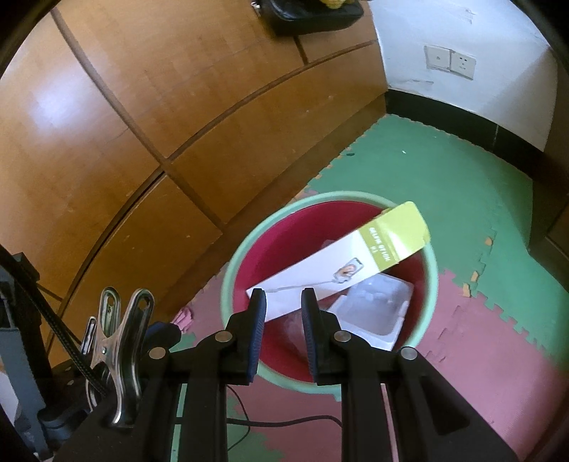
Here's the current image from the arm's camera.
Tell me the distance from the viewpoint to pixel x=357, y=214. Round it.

0.28 metres

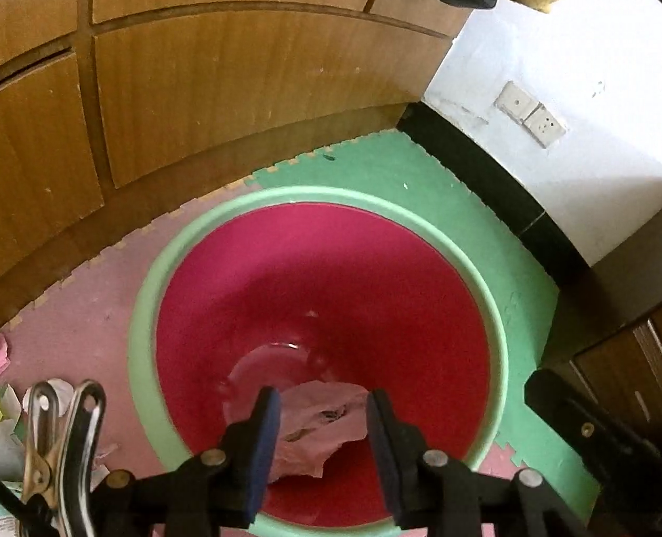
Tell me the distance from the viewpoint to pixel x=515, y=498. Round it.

0.06 metres

